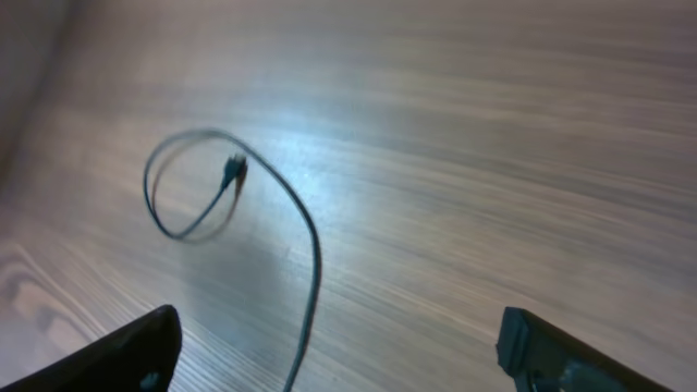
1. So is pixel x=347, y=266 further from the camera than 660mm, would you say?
No.
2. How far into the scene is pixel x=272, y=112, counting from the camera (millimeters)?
Around 470mm.
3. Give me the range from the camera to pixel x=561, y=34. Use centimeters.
About 34.2cm.
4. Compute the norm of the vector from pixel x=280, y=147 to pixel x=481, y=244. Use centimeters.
Best guess: 26.6cm.
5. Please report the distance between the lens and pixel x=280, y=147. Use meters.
About 0.453m.
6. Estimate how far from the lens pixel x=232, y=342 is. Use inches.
Approximately 16.8in.
